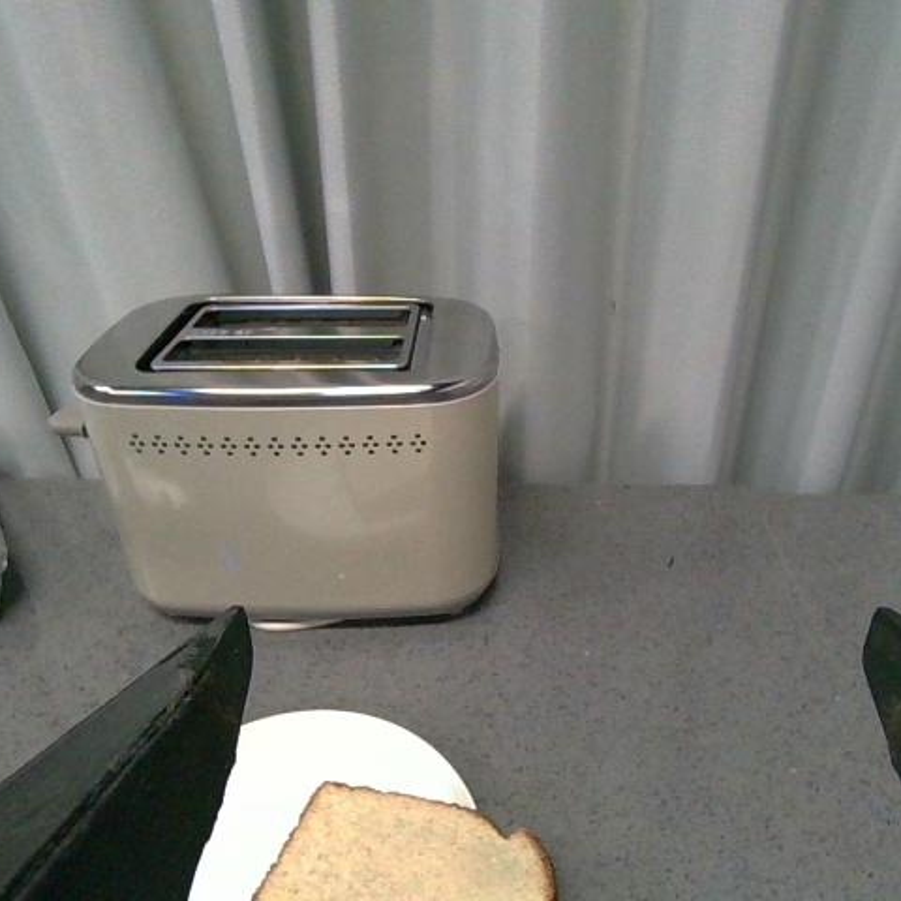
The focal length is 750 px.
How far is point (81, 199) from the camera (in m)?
0.541
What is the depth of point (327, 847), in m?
0.352
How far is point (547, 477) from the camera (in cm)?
68.0
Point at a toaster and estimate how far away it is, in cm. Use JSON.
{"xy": [291, 472], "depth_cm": 42.9}
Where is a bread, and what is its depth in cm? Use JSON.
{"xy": [415, 855], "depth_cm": 34.0}
